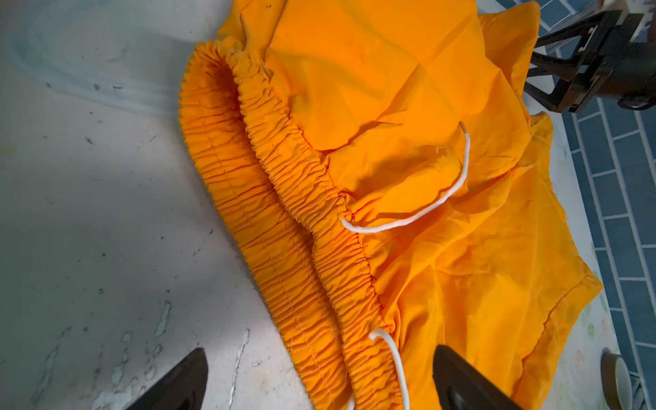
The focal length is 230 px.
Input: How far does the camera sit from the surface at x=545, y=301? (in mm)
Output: 285
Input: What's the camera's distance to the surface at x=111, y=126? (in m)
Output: 0.126
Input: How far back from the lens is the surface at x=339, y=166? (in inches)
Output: 6.5
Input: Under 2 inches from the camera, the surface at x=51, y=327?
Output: no
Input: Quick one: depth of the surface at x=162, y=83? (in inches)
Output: 5.5
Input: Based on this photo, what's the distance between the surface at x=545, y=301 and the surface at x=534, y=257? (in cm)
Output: 7.6
